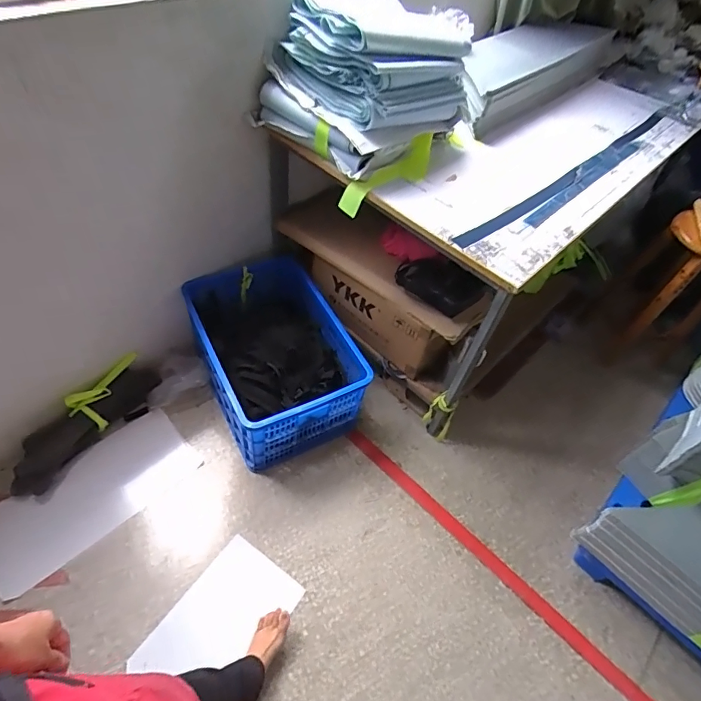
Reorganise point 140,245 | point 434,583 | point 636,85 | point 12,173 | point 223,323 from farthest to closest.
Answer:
point 636,85 → point 223,323 → point 140,245 → point 434,583 → point 12,173

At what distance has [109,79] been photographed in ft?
3.011

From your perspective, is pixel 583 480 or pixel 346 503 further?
pixel 583 480

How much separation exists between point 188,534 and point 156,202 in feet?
3.128

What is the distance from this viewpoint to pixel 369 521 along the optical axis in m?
1.346

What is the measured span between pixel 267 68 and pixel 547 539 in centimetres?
155.6

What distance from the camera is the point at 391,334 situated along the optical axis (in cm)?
142.3

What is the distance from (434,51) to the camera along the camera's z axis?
1.146 metres

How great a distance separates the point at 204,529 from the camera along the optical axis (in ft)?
4.200

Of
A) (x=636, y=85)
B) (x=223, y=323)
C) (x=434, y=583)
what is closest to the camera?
(x=434, y=583)

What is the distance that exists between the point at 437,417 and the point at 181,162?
1.091 meters

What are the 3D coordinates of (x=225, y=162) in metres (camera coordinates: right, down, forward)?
(-0.354, -0.531, 1.286)

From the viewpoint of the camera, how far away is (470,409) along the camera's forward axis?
1.641 m

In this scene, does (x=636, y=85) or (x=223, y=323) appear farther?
(x=636, y=85)

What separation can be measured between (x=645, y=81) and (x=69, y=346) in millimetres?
2543

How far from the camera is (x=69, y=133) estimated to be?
104.1 centimetres

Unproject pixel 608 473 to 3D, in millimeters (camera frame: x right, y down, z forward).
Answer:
(826, 394, 1453)

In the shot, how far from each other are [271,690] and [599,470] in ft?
3.775

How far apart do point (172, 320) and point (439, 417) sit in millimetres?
947

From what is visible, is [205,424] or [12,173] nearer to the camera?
[12,173]

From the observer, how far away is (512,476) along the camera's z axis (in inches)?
59.40

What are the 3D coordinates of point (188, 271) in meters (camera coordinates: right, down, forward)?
(-0.557, -0.270, 1.560)

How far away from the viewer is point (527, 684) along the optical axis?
1.145 m
